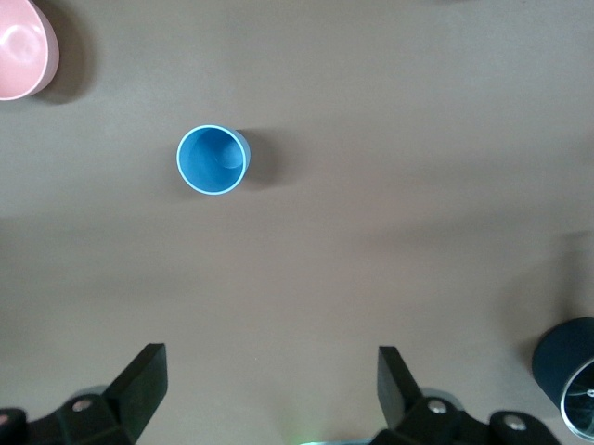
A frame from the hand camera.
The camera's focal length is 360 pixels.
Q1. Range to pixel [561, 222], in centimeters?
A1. ~52.5 cm

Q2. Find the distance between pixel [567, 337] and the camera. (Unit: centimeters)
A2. ~54.2 cm

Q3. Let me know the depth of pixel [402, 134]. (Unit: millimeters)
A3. ~492 mm

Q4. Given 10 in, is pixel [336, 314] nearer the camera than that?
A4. nope

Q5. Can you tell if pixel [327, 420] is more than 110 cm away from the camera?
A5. nope

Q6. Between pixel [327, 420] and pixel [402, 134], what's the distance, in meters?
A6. ~0.508 m

